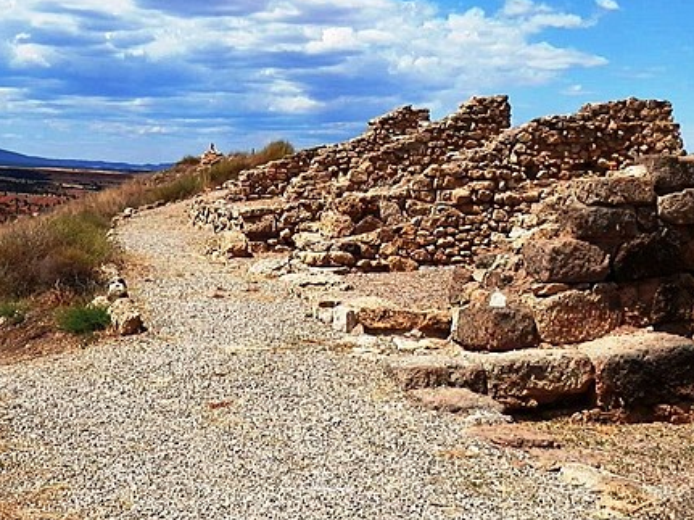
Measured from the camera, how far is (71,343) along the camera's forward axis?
33.0ft

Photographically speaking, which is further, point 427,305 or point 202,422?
point 427,305

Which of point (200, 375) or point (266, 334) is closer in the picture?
point (200, 375)

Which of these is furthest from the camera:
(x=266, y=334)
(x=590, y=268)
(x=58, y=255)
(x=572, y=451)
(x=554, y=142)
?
(x=554, y=142)

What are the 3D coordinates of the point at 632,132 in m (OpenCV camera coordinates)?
(5.14, -2.29, 16.93)

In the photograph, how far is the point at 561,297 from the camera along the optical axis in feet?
28.1

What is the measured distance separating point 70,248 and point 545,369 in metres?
8.30

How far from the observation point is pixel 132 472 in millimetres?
6148

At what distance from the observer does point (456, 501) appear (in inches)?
230

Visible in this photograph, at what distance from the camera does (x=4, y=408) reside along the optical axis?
25.2ft

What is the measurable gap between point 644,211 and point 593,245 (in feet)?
1.86

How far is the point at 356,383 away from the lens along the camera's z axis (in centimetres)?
836

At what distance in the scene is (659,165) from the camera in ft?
28.5

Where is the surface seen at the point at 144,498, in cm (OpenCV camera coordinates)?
(-132, 155, 568)

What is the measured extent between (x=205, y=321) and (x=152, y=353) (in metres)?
1.61

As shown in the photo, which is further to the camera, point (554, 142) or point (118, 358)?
point (554, 142)

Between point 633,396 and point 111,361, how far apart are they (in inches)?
201

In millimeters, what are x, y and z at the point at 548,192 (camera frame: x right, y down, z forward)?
(3461, -1153, 15963)

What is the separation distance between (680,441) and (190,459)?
3.98 meters

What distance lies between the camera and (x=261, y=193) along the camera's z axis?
73.0ft

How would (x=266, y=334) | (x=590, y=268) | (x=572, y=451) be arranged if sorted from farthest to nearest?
(x=266, y=334)
(x=590, y=268)
(x=572, y=451)

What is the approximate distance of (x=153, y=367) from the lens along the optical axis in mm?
8943

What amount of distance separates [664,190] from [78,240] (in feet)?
31.5
